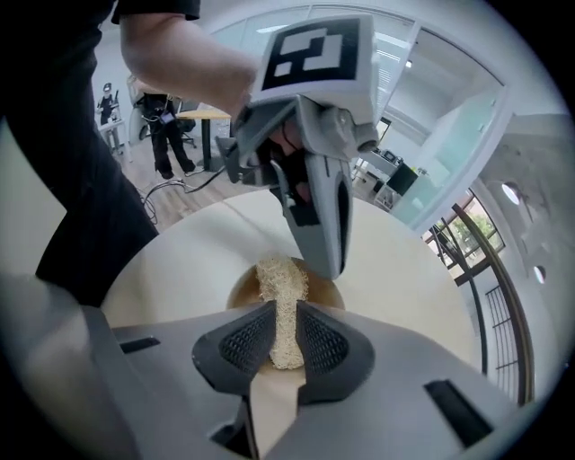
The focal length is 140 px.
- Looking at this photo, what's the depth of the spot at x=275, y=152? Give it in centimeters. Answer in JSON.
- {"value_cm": 9.5}
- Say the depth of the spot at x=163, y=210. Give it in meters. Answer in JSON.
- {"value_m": 1.044}
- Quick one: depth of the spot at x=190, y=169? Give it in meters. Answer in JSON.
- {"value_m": 1.497}
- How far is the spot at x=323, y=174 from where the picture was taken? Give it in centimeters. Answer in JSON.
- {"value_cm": 8.0}
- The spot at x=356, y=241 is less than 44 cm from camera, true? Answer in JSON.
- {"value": true}
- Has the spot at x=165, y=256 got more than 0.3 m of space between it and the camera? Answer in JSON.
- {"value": false}
